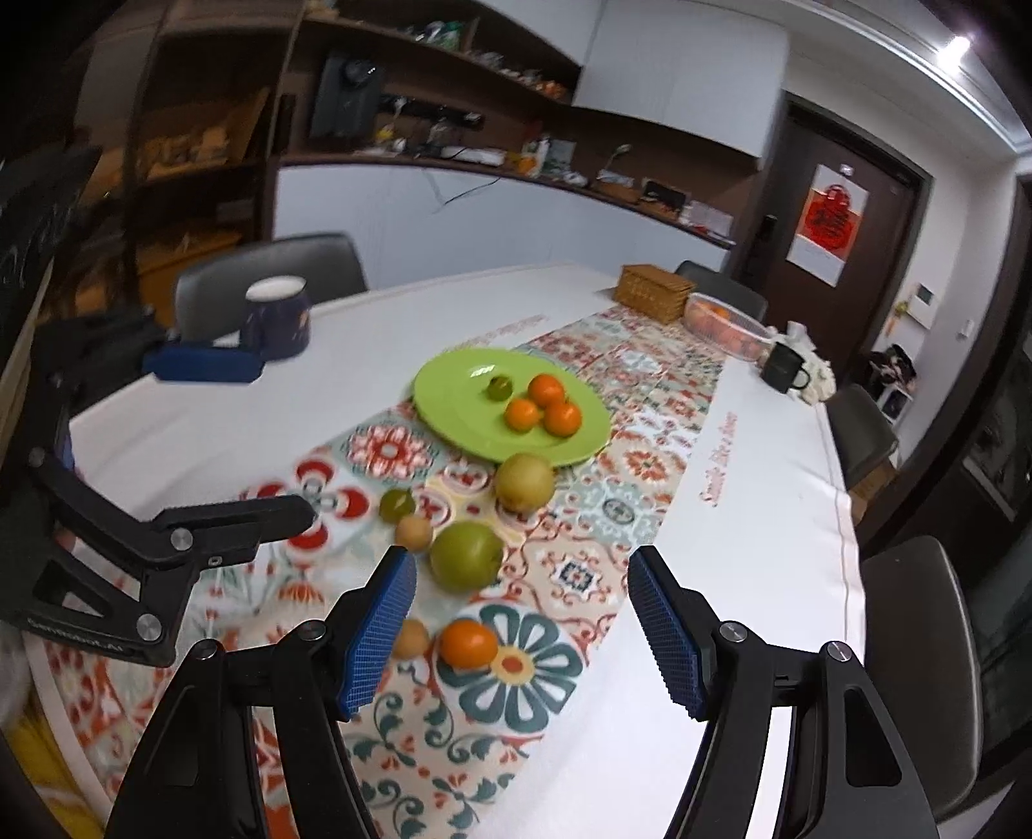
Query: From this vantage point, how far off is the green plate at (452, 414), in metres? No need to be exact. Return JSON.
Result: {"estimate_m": 0.41}
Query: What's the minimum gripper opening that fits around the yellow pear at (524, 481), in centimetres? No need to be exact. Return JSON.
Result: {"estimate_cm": 5}
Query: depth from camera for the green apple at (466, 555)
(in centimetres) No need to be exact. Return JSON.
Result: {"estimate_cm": 24}
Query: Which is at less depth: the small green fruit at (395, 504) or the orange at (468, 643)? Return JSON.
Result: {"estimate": "orange"}
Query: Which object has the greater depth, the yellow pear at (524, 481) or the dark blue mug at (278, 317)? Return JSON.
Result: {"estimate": "dark blue mug"}
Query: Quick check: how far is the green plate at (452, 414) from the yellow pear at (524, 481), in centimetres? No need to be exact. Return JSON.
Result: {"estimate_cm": 14}
